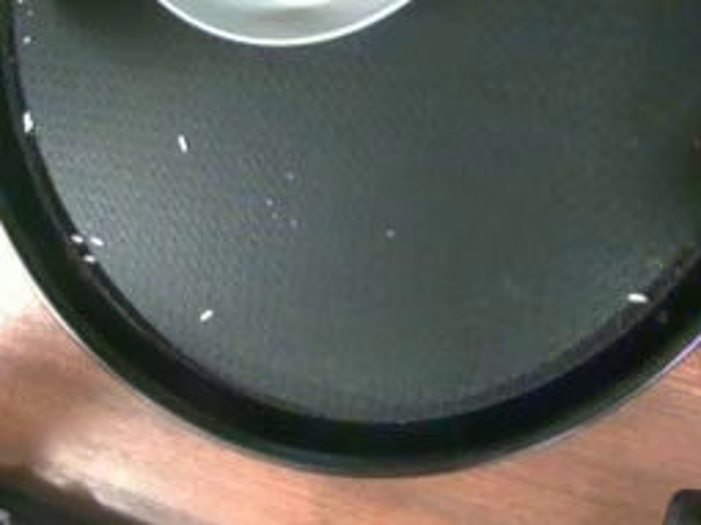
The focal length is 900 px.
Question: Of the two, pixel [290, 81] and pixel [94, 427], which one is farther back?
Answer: pixel [94, 427]

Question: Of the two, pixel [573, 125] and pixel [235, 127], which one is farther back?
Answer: pixel [235, 127]

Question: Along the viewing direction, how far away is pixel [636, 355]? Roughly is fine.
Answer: 13 inches

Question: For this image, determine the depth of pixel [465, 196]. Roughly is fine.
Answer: 13 inches

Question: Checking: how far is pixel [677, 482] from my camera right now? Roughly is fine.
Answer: 13 inches

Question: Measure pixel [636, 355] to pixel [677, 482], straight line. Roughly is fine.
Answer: 2 inches

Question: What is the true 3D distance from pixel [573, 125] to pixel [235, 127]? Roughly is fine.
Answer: 5 inches

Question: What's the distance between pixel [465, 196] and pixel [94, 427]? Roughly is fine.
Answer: 9 inches

